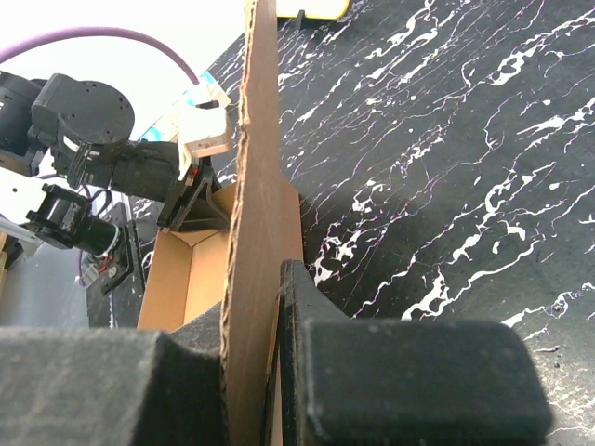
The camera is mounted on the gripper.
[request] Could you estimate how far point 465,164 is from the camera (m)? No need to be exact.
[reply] About 0.35 m.
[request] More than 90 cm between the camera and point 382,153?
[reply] No.
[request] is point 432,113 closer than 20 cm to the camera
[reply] No.
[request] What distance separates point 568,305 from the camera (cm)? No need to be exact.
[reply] About 25 cm.
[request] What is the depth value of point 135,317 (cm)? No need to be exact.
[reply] About 53 cm.
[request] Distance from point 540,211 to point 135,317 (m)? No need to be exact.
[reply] About 0.51 m.
